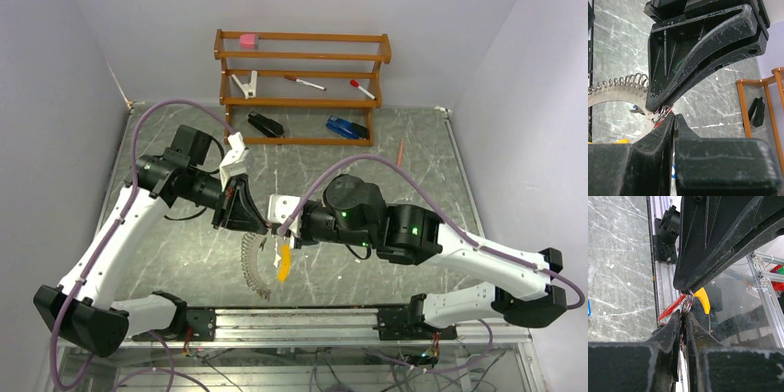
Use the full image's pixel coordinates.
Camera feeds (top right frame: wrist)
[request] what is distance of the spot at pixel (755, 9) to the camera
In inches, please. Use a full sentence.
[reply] The distance between the lens and the spot at pixel (755, 9) is 4.2 inches.
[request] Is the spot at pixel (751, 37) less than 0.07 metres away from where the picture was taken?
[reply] no
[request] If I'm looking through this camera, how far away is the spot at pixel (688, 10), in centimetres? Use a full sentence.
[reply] The estimated depth of the spot at pixel (688, 10) from the camera is 12.5 centimetres.
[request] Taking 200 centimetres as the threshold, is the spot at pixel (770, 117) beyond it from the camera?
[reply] no
